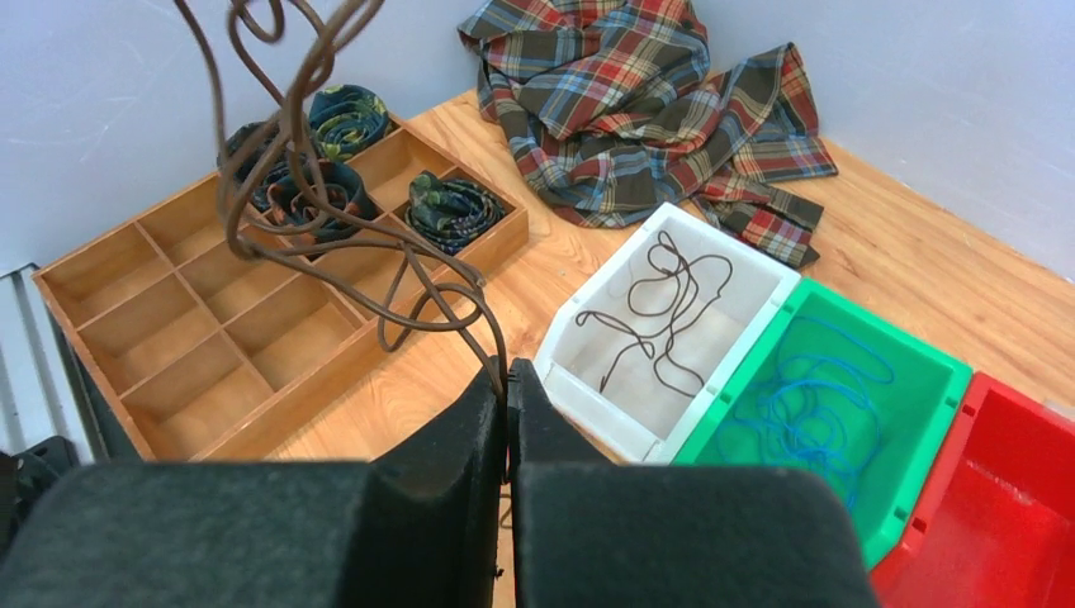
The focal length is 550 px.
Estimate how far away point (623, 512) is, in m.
0.032
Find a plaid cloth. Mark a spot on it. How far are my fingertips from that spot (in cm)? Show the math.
Where the fingertips would meet: at (510, 372), depth ~ 14.9 cm
Plaid cloth: at (637, 133), depth ~ 55.4 cm
Forward = object depth - fingertip depth = 55.4 - 14.9 = 40.5 cm
Right of the fingertips ~ 11.2 cm
Down from the fingertips ~ -19.0 cm
Straight-line distance = sqrt(forward**2 + right**2 + down**2) = sqrt(40.5**2 + 11.2**2 + (-19.0)**2) = 46.1 cm
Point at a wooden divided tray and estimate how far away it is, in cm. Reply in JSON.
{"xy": [222, 342], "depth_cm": 43.3}
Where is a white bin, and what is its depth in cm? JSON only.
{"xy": [658, 412], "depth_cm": 42.6}
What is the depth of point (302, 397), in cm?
40.8
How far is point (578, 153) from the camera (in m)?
0.565
